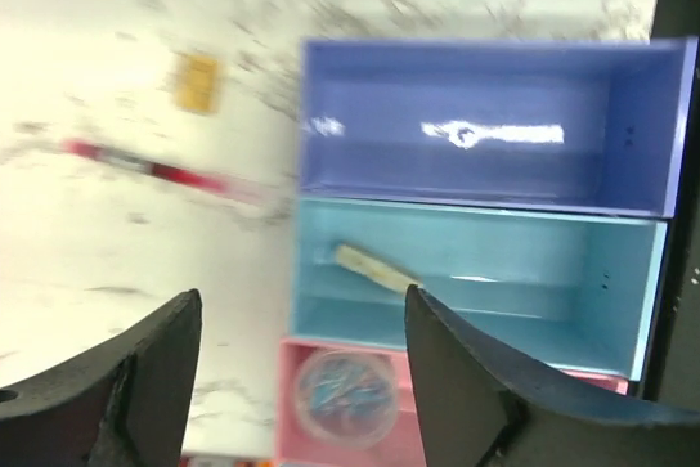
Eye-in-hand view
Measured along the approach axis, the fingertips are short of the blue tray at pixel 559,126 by 15 centimetres.
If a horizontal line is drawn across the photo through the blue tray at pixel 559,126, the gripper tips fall below it.
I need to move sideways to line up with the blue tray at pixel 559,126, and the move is 15 centimetres right.
